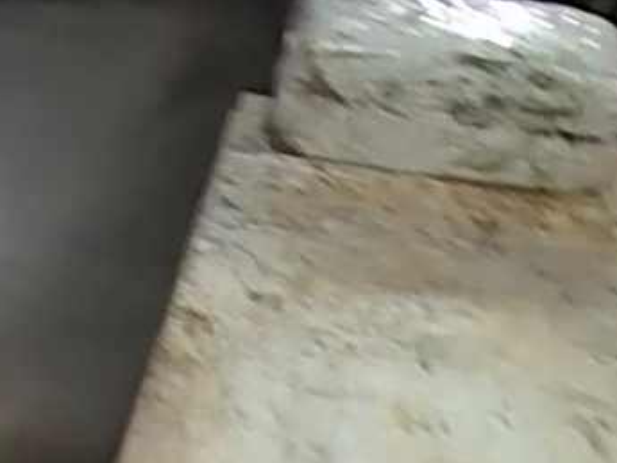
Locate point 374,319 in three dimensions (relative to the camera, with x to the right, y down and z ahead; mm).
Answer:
(40, 53, 656)

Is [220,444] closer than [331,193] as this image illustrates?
Yes

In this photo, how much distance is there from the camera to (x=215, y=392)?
23.13 inches

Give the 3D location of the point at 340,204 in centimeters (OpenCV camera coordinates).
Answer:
(2.3, -1.9, 76.9)

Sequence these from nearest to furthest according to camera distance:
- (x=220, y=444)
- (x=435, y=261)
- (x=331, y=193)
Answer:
(x=220, y=444)
(x=435, y=261)
(x=331, y=193)

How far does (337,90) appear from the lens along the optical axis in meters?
0.784

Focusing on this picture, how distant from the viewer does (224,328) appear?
2.092 feet

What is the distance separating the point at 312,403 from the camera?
0.587m

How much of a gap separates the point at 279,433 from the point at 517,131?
1.082ft

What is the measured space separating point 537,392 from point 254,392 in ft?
0.519

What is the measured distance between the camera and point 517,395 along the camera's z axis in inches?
23.96

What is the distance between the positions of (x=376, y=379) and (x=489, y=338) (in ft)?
0.270

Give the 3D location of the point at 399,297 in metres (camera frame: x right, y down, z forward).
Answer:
(0.056, 0.041, 0.673)

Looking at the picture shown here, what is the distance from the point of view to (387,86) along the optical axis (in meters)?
0.773

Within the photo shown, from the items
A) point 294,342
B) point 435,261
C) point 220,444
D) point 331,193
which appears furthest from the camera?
point 331,193

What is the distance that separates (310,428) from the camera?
0.569 m

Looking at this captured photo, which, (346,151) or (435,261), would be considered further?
(346,151)

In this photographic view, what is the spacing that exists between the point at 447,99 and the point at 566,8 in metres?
0.139

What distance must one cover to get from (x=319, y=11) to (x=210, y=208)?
0.567 ft

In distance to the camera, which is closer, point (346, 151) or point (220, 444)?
point (220, 444)

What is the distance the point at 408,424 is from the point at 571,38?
0.362m

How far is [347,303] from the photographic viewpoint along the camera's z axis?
667 mm

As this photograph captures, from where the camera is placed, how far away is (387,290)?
679 millimetres
